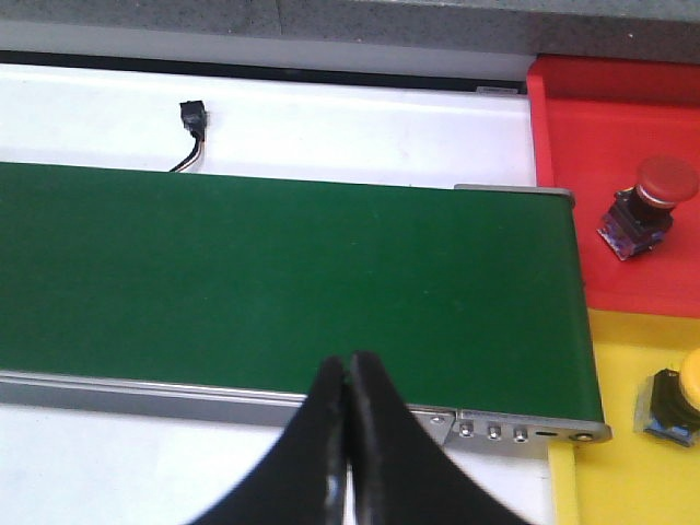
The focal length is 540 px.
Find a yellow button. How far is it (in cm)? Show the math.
Location: (691, 363)
Opposite edges: (689, 353), (689, 403)
Apparent size = 403 - 353 = 50 px
Physical size ≈ 2.6 cm
Distance from the camera = focal length · physical size / apparent size = 540 · 2.6 / 50 = 28.1 cm
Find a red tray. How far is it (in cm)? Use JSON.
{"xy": [606, 115], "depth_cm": 48.6}
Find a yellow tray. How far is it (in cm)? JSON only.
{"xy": [636, 478], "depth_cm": 32.5}
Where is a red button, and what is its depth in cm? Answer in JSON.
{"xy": [667, 179], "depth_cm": 35.0}
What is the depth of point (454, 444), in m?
0.34
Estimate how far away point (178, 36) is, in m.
0.50
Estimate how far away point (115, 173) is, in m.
0.37
